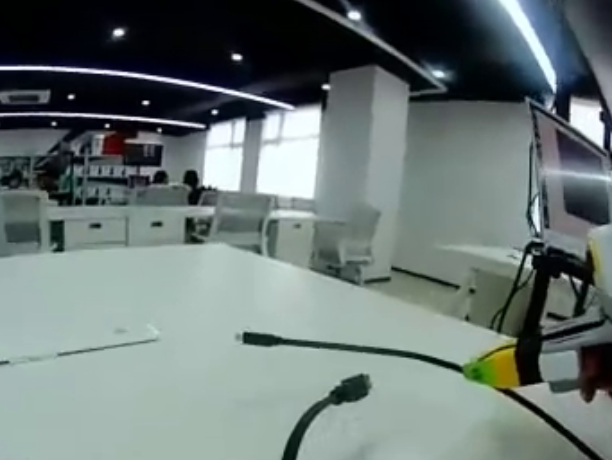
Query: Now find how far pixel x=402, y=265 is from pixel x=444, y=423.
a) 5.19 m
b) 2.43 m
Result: a)
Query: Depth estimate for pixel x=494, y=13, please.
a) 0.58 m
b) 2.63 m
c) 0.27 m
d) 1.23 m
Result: b)
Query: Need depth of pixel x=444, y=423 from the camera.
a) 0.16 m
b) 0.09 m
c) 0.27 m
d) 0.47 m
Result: c)
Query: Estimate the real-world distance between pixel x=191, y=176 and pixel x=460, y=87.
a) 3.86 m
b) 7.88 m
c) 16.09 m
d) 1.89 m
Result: a)
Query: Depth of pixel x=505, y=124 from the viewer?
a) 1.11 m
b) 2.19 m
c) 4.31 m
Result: c)
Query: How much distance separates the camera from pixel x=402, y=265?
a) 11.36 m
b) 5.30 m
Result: b)
